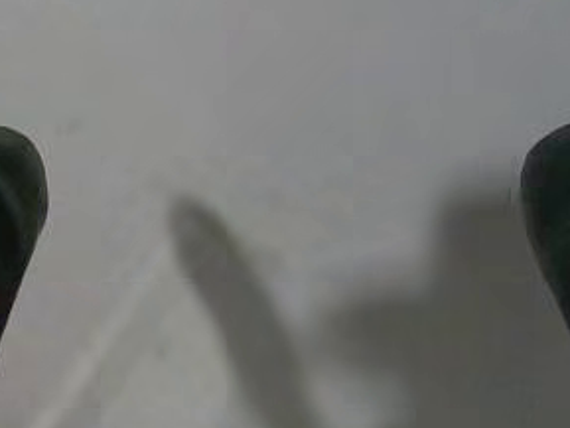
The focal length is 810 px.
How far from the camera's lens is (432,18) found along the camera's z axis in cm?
13.1

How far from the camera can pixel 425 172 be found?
0.498 feet

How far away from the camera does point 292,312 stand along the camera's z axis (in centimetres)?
20.9

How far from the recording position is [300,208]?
0.178 meters

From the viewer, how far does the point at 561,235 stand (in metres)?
0.096

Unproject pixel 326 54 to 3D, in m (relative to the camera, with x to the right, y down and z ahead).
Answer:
(0.007, -0.029, 0.145)

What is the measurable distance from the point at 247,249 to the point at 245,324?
34 mm

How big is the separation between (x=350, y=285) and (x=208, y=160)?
1.70 inches

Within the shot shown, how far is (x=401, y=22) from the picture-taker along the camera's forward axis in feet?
0.440

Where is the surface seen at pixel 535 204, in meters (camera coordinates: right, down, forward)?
(0.031, -0.001, 0.103)

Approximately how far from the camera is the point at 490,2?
12.5cm

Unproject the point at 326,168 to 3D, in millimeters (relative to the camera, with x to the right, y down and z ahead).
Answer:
(8, -9, 164)

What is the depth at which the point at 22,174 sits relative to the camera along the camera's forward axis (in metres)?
0.093

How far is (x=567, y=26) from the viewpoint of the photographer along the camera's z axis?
0.122 meters

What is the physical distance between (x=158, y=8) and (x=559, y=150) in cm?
8.9
